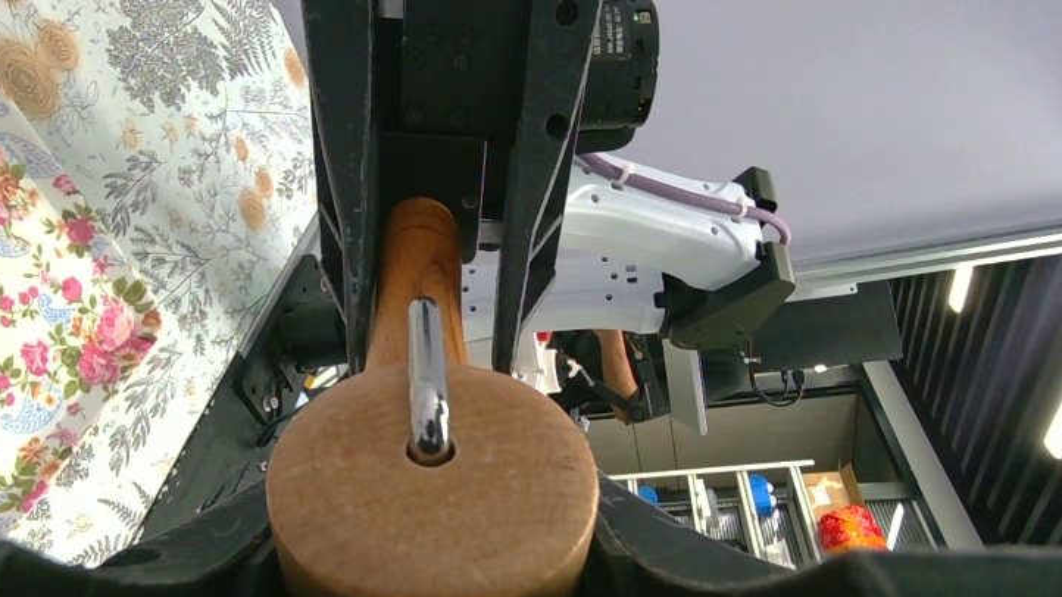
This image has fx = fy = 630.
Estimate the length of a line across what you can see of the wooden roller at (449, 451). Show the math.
Actual span ≈ 3.9 cm
Endpoints: (275, 451), (589, 451)
Apparent span = 589 − 275 = 314 px
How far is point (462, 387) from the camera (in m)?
0.088
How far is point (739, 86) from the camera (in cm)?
69.9
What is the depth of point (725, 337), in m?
0.507
